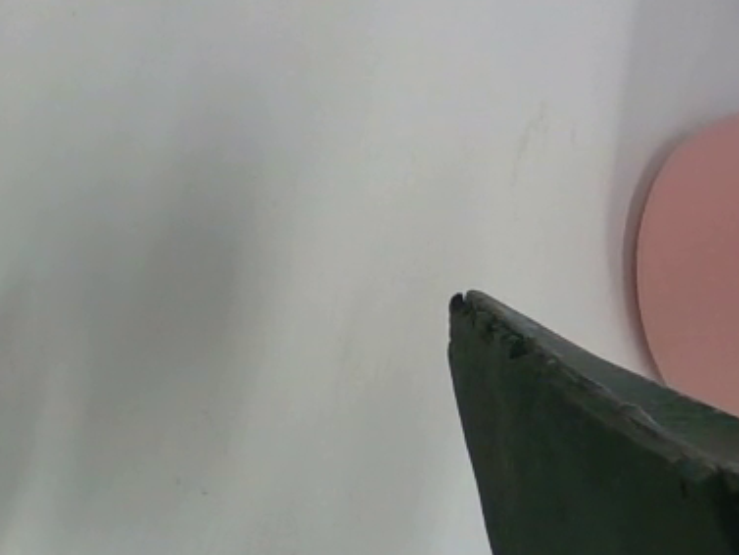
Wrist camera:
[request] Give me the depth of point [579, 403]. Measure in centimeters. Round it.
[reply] 10 centimeters
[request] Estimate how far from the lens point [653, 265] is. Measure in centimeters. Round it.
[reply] 29 centimeters
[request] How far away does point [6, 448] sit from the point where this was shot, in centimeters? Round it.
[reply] 19 centimeters
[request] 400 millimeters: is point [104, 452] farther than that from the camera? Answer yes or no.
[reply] no
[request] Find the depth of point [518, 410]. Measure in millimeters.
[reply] 121 millimeters
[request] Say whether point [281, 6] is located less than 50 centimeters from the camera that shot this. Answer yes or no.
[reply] yes
